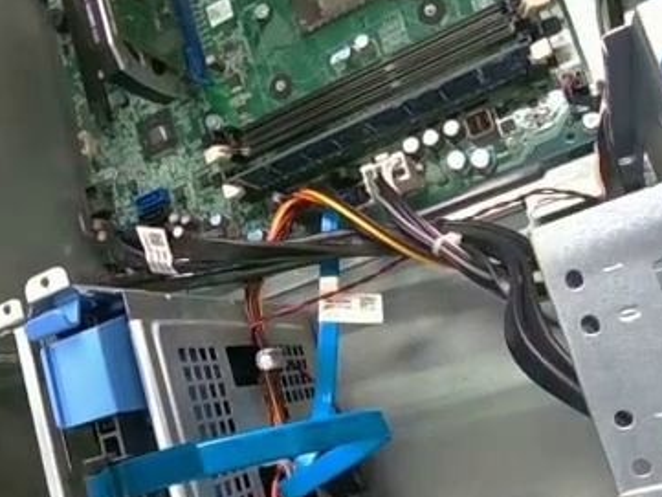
In this photo, of the surface at 631,334 and the surface at 164,323, the one closer to the camera is the surface at 631,334.
In this photo, of the surface at 477,261 and the surface at 299,318, the one closer to the camera is the surface at 477,261.
In this photo, of the surface at 615,180 and the surface at 96,494, the one closer to the camera is the surface at 96,494.
